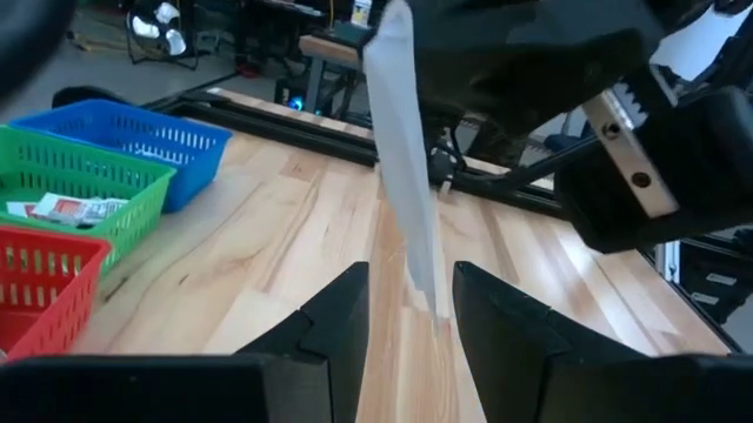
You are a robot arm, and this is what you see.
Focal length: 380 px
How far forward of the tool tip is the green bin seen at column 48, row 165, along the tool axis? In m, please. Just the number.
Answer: 0.220
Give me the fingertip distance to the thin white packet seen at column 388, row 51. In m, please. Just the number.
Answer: 0.061
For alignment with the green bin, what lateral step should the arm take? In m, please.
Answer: left: 0.293
